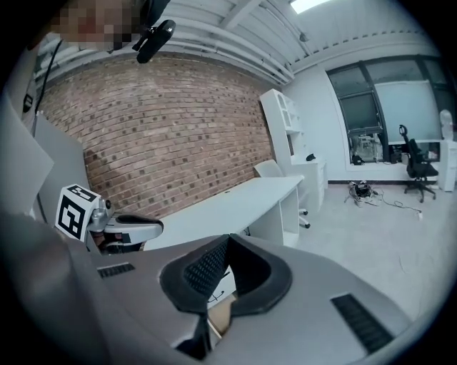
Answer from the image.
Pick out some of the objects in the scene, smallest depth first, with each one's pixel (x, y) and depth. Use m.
- white shelf cabinet: [280, 225]; 0.799 m
- white cabinet: [311, 191]; 1.314 m
- white shelf cabinet: [285, 125]; 1.369 m
- white cabinet: [290, 118]; 1.438 m
- white desk chair: [270, 168]; 1.476 m

